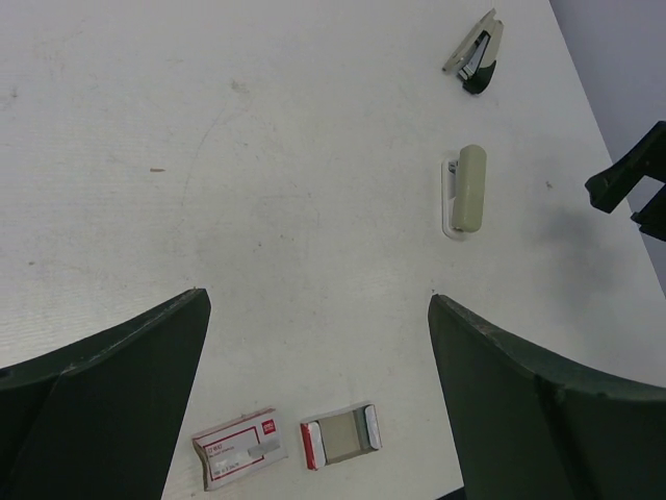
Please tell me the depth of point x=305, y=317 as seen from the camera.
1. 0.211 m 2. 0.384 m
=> 2. 0.384 m
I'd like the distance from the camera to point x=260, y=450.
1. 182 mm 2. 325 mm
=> 2. 325 mm
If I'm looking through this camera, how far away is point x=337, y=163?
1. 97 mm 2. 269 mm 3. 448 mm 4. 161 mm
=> 3. 448 mm
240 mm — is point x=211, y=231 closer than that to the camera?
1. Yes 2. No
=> 2. No
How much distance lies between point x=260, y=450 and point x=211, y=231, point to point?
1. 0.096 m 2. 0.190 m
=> 2. 0.190 m
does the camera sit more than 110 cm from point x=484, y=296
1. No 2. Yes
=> 1. No
